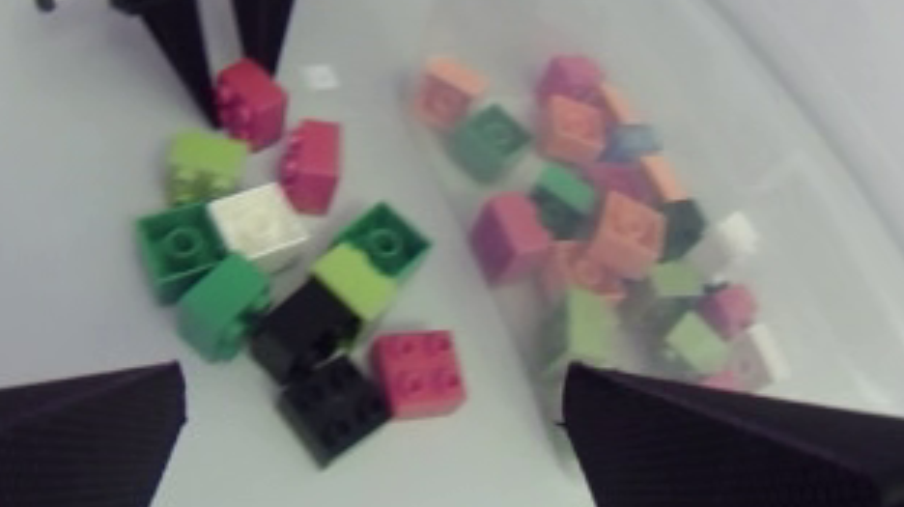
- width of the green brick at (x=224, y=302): 0.027m
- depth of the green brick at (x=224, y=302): 0.236m
